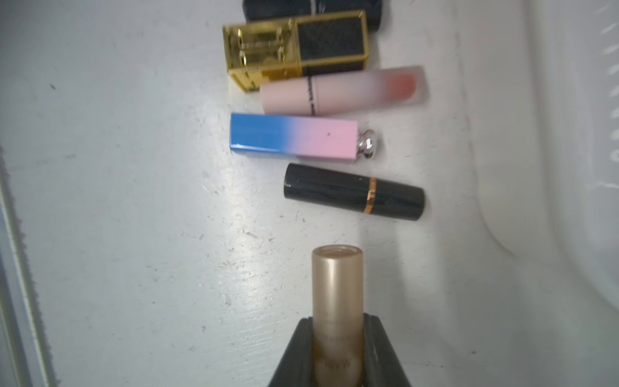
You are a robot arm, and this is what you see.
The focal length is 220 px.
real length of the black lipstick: 0.081 m
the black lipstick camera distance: 0.121 m
